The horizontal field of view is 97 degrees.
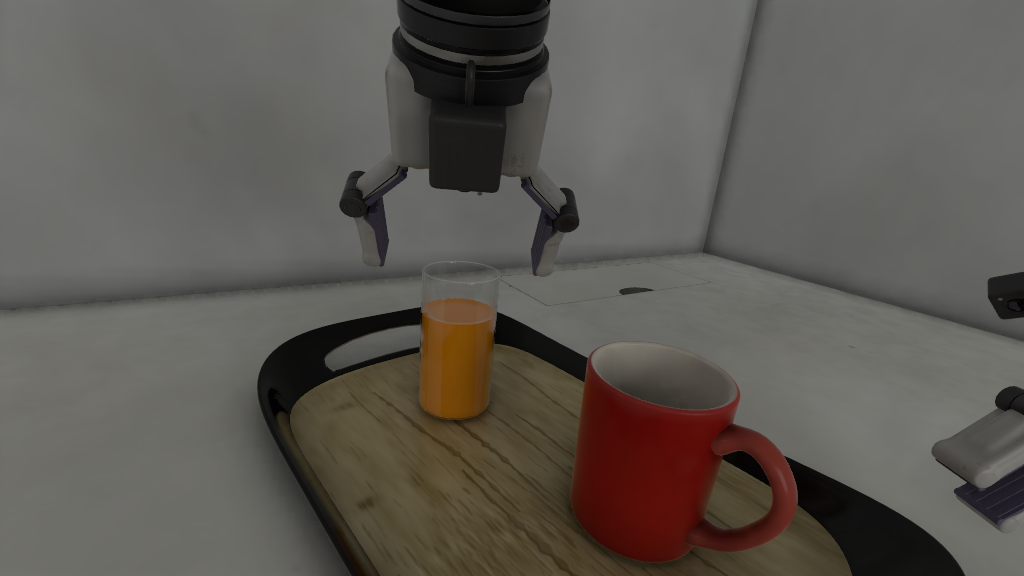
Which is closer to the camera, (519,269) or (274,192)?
(274,192)

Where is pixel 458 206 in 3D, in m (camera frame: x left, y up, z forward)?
(0.084, 0.127, 0.717)

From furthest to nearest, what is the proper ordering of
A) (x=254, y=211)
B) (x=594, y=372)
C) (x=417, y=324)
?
(x=254, y=211) > (x=417, y=324) > (x=594, y=372)

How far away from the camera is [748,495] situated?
301 mm

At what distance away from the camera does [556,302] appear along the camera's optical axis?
0.650 metres

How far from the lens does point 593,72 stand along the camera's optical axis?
2.550ft

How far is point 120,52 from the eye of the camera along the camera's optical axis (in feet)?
1.520

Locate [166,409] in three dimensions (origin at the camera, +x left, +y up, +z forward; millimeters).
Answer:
(256, -90, 340)

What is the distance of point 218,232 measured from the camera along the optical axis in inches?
21.87

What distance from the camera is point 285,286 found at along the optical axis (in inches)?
24.14

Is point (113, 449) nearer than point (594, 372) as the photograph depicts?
No

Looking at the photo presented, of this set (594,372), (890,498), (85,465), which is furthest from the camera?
(890,498)

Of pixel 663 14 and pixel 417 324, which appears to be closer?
pixel 417 324

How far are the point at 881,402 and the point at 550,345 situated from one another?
328 millimetres

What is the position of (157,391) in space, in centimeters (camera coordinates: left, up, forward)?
(27.8, -8.1, 36.0)

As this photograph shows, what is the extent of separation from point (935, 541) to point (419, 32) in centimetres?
34.8

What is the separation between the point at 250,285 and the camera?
592 millimetres

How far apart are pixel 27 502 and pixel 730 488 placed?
1.361ft

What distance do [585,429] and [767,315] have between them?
0.547m

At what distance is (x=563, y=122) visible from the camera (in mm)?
775

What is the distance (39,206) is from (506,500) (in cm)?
55.3

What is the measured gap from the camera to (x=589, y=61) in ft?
2.514

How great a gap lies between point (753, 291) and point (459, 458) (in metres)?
0.678
